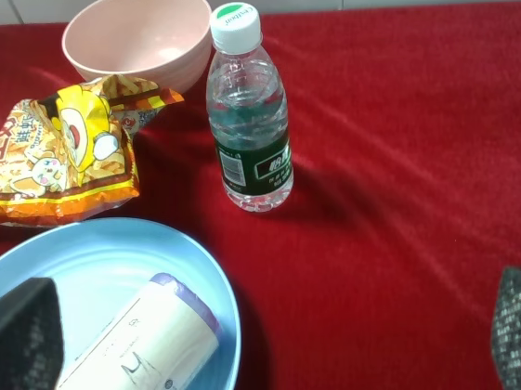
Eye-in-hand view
Distance the end effector must still advance to come level with the plate at pixel x=101, y=255? A rough figure will do.

around 27 cm

The plate at pixel x=101, y=255, left or right of the fingertips, and how much? A rough figure will do.

left by 12 cm

What's the remaining forward stroke to the roll at pixel x=142, y=348? A rough figure will do.

around 16 cm

